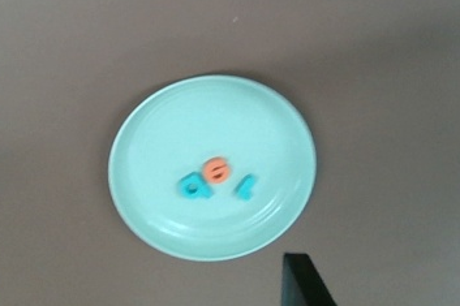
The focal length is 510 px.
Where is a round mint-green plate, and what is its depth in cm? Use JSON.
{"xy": [227, 117], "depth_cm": 49.1}
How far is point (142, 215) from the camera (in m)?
0.514
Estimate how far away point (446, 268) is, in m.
0.549
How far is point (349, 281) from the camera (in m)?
0.554
